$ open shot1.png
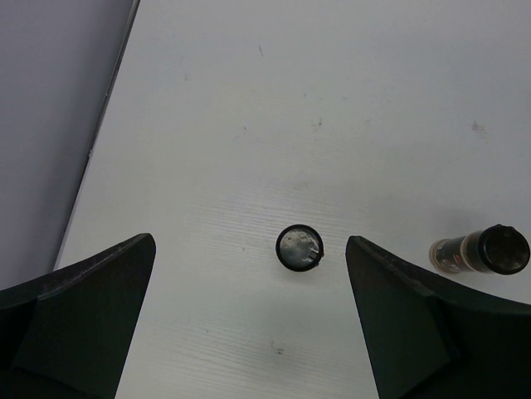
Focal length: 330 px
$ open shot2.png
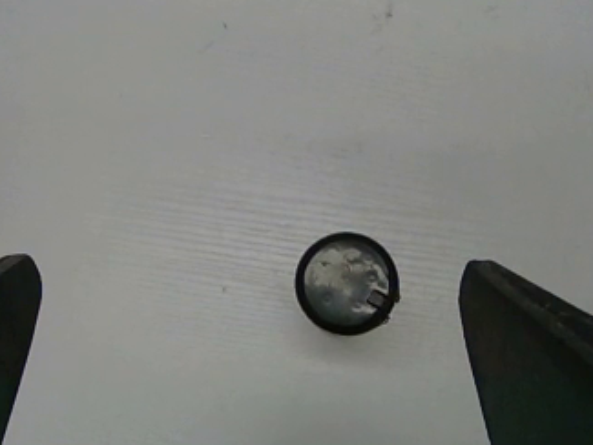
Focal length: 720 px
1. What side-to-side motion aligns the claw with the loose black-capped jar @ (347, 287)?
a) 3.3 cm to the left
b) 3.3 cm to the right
b) 3.3 cm to the right
